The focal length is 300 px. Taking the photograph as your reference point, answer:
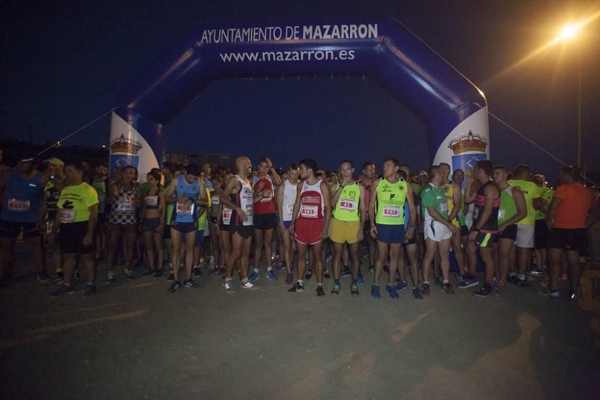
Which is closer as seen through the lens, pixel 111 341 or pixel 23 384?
pixel 23 384

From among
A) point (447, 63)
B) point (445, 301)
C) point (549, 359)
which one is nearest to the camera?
point (549, 359)

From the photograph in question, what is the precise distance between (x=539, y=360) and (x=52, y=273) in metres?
7.93

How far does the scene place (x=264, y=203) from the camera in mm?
5660

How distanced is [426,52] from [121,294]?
28.7ft

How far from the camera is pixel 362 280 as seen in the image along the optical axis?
5.71 m

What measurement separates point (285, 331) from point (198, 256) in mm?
3270

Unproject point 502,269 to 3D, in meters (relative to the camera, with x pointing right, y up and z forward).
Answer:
(3.60, -1.24, 5.34)

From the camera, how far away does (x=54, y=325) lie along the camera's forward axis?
3.70 meters

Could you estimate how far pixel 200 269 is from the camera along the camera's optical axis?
252 inches

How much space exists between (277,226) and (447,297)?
12.6ft

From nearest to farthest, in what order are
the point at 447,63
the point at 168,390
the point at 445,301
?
the point at 168,390 → the point at 445,301 → the point at 447,63

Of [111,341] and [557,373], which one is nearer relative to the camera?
[557,373]

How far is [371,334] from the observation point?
140 inches

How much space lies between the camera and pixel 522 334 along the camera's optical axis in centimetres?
359

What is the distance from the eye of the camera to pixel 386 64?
827cm

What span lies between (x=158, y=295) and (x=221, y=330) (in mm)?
1753

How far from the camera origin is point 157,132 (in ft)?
30.7

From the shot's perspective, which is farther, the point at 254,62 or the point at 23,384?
the point at 254,62

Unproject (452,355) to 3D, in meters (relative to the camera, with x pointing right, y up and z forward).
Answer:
(1.58, -1.61, 3.11)

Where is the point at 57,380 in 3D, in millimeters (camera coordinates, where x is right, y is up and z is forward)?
(-2145, -1597, 2658)

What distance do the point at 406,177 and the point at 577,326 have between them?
11.1 feet

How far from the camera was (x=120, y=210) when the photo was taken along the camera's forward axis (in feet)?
18.6
